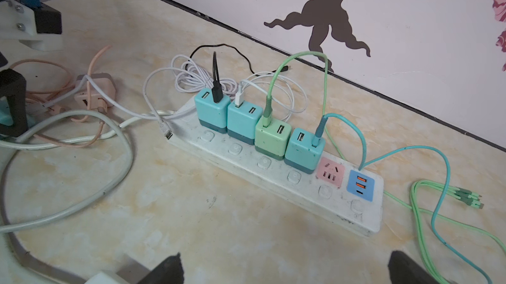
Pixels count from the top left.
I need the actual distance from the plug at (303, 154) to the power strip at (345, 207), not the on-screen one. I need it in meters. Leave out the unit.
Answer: 0.080
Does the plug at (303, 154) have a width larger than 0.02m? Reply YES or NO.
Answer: YES
